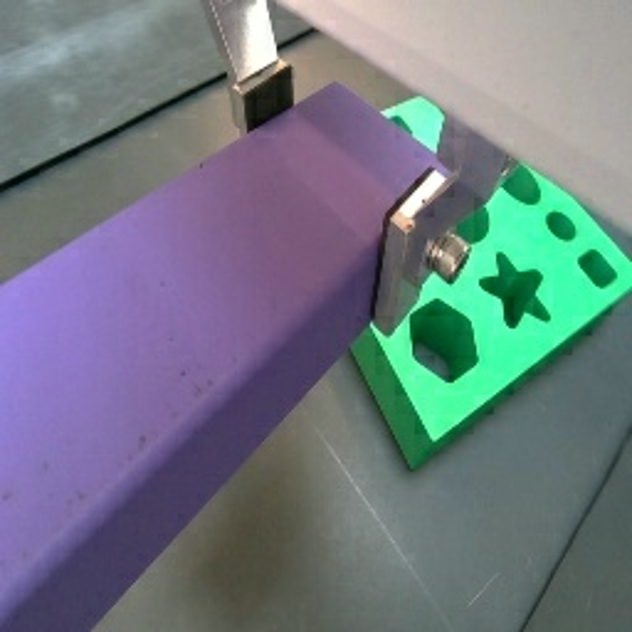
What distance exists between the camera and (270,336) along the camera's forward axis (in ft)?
0.335

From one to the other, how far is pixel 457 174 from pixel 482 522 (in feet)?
0.779

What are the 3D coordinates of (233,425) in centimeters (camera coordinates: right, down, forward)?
(-2.0, 2.2, 10.4)

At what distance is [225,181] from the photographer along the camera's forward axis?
129mm

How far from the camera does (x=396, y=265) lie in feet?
0.385

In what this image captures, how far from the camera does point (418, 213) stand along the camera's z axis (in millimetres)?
110

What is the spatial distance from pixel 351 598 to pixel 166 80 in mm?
434

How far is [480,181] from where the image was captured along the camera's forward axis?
0.336ft

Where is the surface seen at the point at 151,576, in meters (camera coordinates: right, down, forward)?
(-0.103, 0.128, 0.251)

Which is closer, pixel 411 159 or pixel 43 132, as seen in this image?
pixel 411 159

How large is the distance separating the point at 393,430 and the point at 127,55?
0.404m

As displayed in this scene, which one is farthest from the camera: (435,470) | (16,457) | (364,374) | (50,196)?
(50,196)

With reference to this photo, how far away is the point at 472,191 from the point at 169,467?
0.096m

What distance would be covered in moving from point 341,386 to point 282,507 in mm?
86

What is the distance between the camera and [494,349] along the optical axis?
28.0cm

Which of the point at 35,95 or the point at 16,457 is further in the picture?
the point at 35,95

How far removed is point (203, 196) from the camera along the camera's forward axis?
4.91 inches

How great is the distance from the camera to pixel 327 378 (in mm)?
318

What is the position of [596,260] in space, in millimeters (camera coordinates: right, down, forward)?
(249, -36, 331)

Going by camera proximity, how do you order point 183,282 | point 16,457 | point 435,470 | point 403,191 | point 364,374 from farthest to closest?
point 364,374 > point 435,470 > point 403,191 > point 183,282 > point 16,457

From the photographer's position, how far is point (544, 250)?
1.060 feet

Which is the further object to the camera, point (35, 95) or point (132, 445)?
point (35, 95)

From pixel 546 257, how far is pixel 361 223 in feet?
0.883
